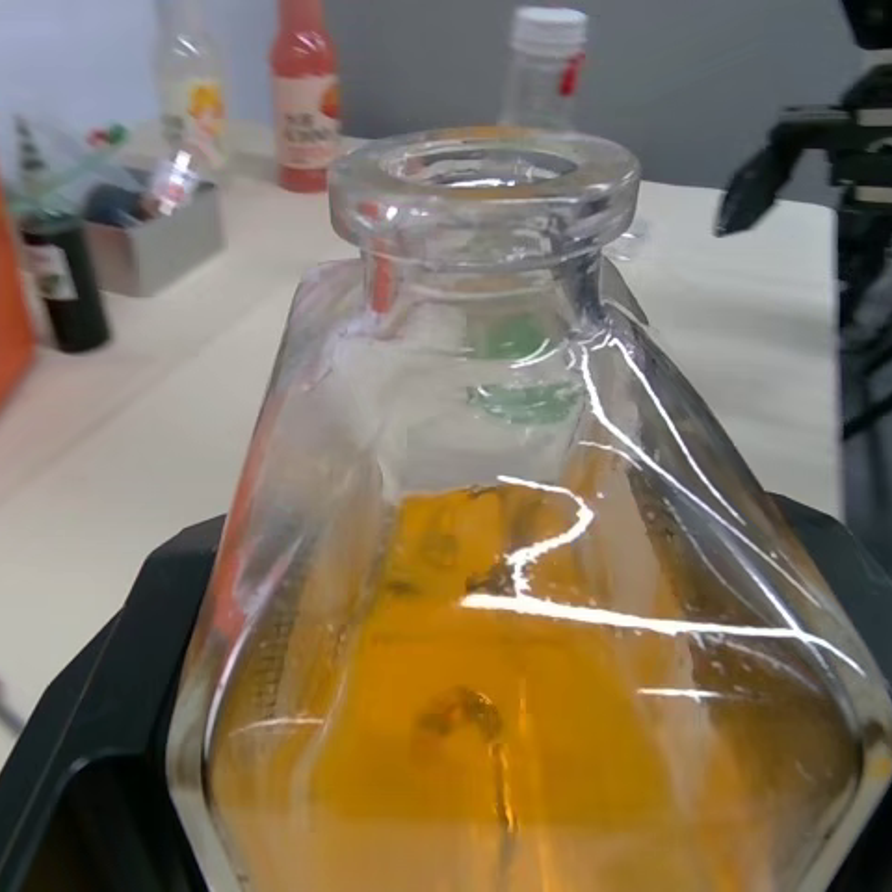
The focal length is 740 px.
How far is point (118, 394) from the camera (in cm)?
44.7
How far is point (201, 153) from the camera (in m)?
0.67
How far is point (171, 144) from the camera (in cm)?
66.9
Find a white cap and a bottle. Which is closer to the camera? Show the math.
White cap: pixel (549, 32), depth ≈ 40.1 cm
Bottle: pixel (301, 54), depth ≈ 65.3 cm
Depths: 40.1 < 65.3
Answer: white cap
